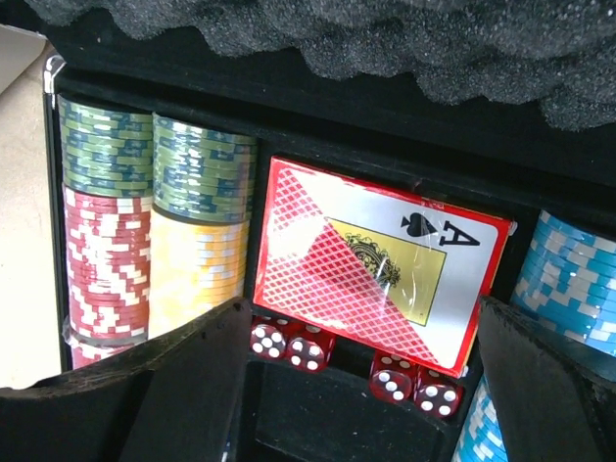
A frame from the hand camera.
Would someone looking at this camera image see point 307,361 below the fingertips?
yes
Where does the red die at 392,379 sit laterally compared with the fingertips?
1.2 centimeters to the right
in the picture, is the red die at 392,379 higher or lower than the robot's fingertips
lower
